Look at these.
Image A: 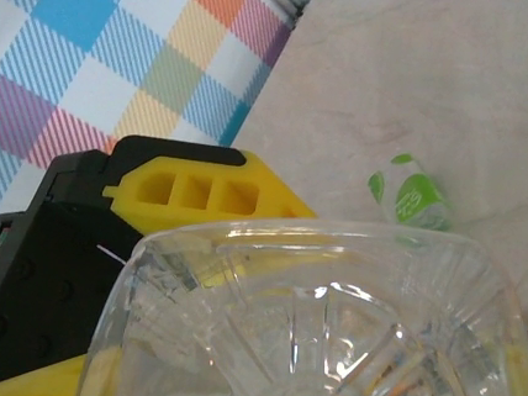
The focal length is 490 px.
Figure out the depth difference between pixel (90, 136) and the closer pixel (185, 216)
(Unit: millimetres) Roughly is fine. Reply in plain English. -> 598 millimeters.
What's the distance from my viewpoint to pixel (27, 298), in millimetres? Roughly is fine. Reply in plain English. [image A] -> Estimated at 136 millimeters.
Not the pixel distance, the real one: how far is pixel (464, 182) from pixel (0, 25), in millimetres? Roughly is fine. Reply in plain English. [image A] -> That's roughly 597 millimeters.
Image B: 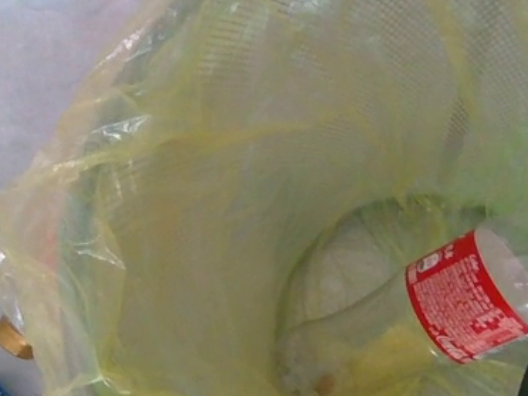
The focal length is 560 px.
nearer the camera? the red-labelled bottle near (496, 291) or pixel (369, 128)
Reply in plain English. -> The red-labelled bottle near (496, 291) is closest.
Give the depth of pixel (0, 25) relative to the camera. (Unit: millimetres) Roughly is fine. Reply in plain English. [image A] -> Somewhere near 626 millimeters.
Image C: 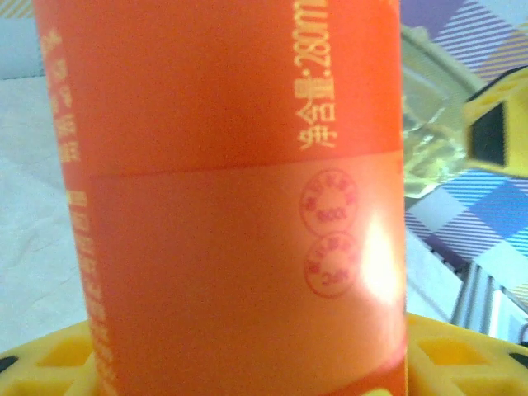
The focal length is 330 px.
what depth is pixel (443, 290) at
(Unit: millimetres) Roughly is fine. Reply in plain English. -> Estimated at 568 millimeters.
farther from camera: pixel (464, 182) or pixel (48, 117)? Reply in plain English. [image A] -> The more distant is pixel (48, 117).
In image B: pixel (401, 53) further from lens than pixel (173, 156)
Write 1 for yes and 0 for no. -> 1
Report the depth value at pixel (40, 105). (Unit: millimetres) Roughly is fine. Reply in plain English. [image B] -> 556 millimeters or so.
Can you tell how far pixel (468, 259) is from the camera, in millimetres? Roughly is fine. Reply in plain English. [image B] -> 297 millimeters.
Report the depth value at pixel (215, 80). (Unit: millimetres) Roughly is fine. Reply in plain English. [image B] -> Close to 224 millimeters.
